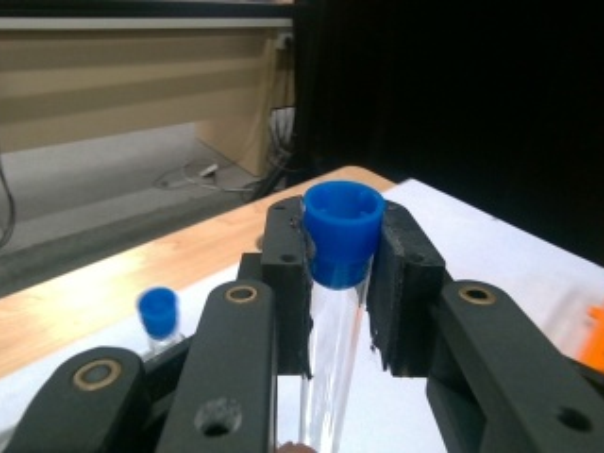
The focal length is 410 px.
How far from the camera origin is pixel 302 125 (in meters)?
1.459

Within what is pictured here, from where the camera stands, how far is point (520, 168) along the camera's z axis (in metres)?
1.078

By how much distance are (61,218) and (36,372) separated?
4.916 feet

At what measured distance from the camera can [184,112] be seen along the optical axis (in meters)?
1.609

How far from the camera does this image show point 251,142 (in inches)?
75.98

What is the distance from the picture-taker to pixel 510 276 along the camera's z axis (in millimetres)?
430

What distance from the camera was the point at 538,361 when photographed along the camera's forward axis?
0.190 ft

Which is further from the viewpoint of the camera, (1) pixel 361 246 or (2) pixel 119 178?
(2) pixel 119 178

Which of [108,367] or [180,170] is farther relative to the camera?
[180,170]

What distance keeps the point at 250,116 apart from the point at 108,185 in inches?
27.79

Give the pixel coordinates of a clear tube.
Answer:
(331, 340)

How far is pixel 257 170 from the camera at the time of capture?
1959mm

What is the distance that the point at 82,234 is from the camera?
1484mm

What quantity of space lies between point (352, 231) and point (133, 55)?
1514 millimetres

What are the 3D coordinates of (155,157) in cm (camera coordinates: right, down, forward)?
(-75.2, -35.4, 208.6)

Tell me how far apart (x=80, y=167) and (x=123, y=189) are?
1.045 ft

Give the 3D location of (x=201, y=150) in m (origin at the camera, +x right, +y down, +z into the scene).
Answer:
(-0.552, -0.417, 2.223)
